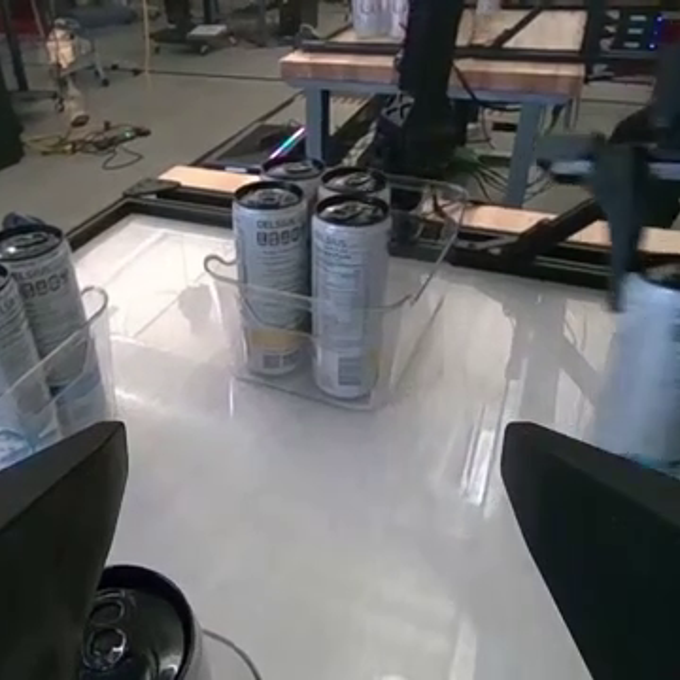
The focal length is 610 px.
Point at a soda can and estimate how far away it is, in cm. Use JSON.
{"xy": [271, 225], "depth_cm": 46.0}
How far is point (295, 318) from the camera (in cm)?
49.8
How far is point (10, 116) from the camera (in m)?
3.727
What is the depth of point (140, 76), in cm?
520.0
